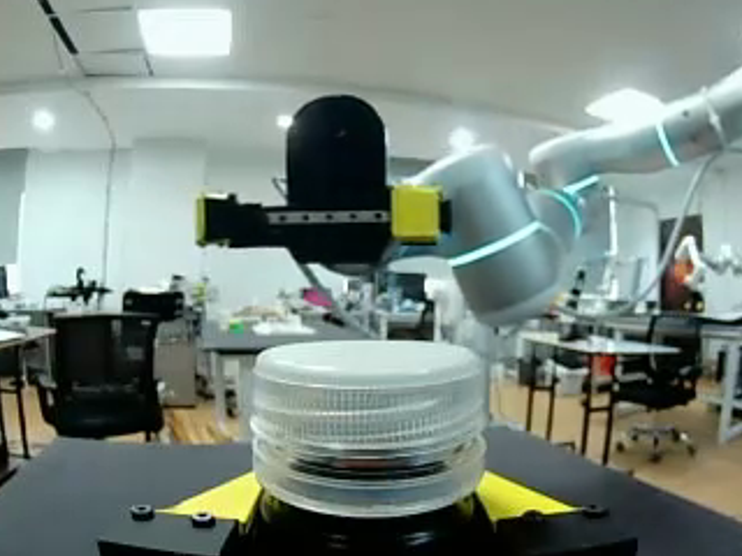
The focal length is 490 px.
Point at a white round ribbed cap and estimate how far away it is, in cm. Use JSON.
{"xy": [369, 427], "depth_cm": 7.5}
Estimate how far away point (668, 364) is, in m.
2.785
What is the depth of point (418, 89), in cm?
329.9
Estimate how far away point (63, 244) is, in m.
3.681
